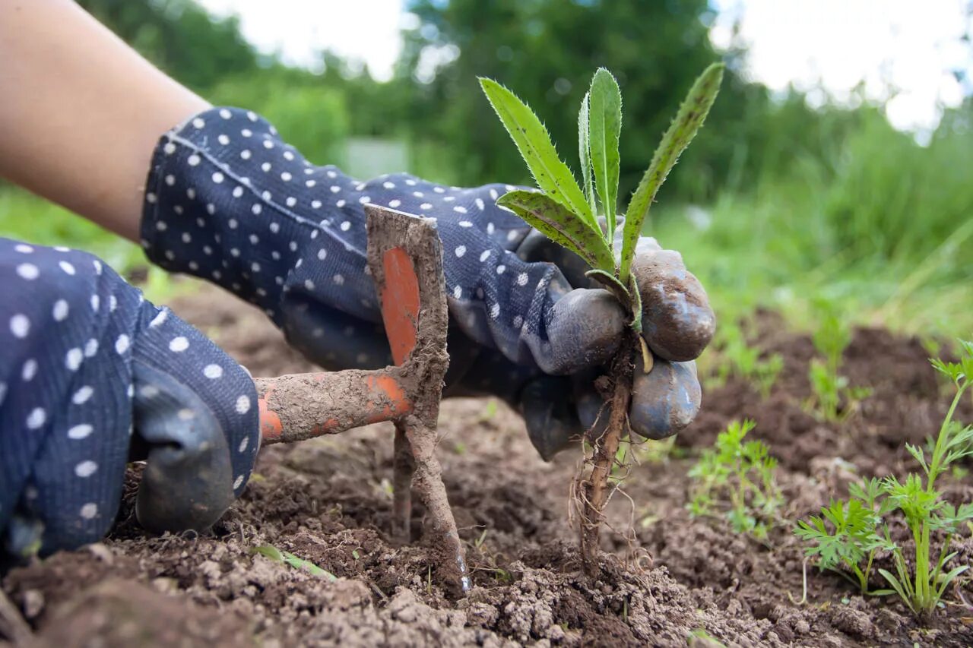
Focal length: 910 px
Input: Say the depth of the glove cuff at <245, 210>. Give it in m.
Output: 0.343 m
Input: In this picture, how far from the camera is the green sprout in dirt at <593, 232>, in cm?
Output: 26.5 cm
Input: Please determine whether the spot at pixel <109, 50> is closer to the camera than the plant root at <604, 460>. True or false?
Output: False
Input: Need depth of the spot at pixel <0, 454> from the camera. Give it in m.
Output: 0.222 m
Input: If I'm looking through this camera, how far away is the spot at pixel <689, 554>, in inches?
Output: 12.9 in
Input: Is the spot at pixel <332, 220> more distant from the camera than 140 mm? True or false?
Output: True
